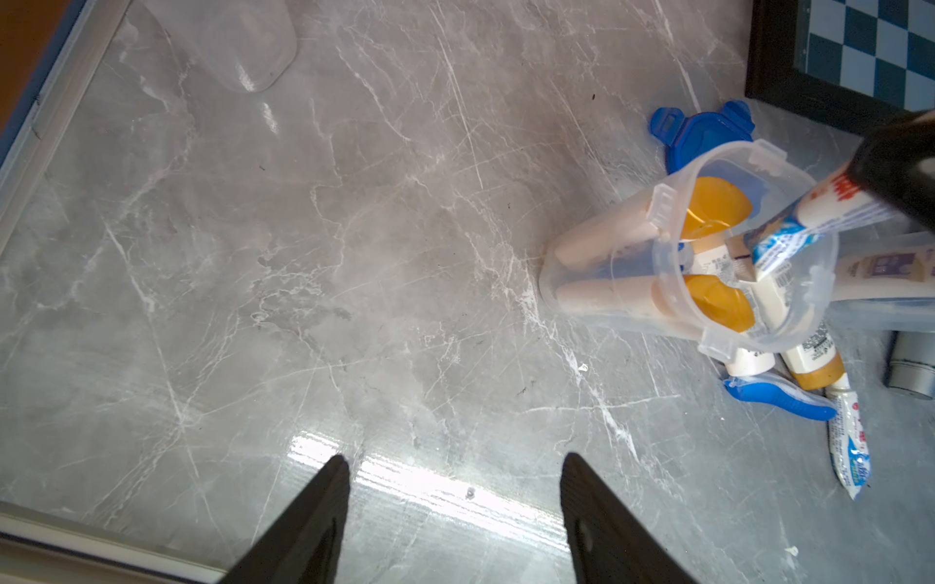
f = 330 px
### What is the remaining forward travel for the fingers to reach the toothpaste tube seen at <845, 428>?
5.5 in

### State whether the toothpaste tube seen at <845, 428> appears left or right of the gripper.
right

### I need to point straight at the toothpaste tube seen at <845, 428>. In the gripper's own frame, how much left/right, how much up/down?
right 13.4 in, then down 5.7 in

